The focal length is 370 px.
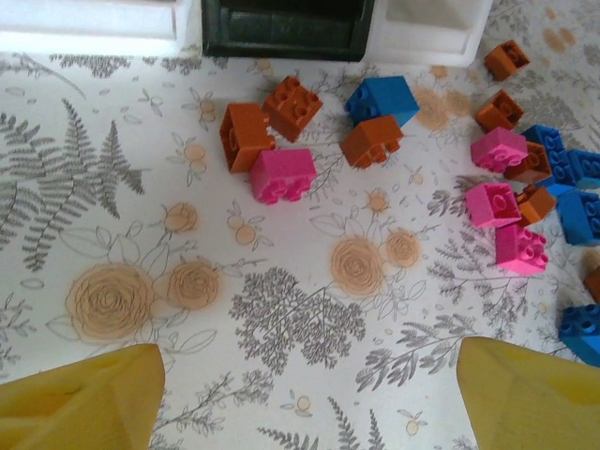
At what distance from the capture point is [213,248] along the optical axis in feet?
0.700

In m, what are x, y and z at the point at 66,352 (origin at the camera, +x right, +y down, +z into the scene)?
(-0.112, 0.060, 0.171)

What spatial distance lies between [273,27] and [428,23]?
18.8 centimetres

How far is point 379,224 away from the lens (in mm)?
264

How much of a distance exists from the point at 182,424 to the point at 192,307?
0.057 meters

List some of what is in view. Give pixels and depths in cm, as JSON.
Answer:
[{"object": "worktop", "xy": [281, 319], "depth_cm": 21.5}, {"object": "loose legos", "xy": [281, 174], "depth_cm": 21.1}]

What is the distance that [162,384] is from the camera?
3.67 inches

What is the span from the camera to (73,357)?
6.74 inches

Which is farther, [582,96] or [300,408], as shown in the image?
[582,96]

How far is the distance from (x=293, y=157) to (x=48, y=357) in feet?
0.523

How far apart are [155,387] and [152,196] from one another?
0.466ft

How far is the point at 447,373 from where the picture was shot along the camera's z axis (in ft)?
0.801

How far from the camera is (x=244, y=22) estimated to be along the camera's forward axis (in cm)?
22.5

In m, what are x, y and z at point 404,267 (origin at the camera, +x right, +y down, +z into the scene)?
(0.072, 0.030, 0.260)

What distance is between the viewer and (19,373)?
162 millimetres

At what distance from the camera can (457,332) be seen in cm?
25.8

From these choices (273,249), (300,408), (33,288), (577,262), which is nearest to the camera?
(33,288)

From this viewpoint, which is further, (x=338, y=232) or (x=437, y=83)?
(x=437, y=83)
